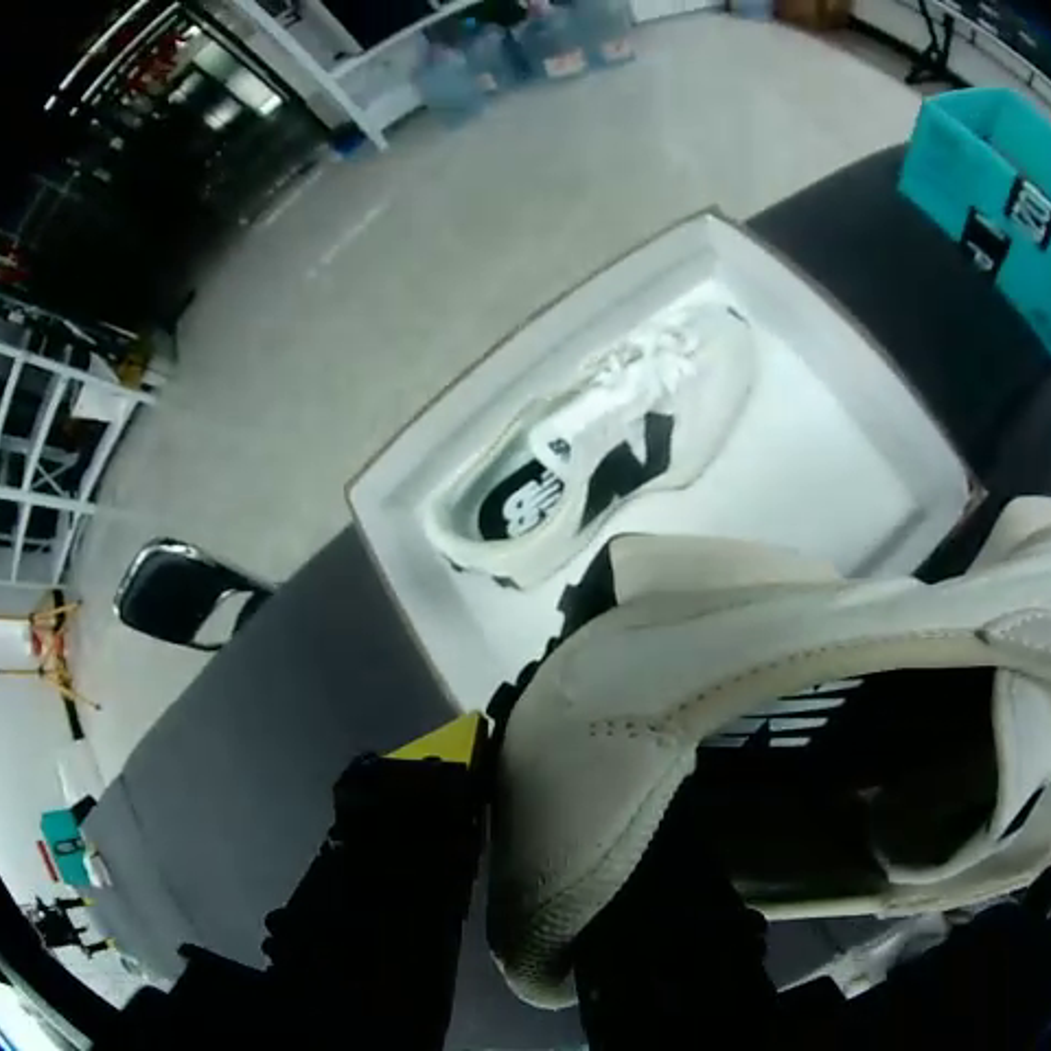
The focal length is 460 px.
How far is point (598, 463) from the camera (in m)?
0.292
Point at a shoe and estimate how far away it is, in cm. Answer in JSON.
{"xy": [638, 428], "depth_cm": 29.7}
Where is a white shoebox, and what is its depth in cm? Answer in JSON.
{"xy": [837, 469], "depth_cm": 30.9}
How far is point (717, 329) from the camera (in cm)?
29.3
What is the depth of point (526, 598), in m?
0.386
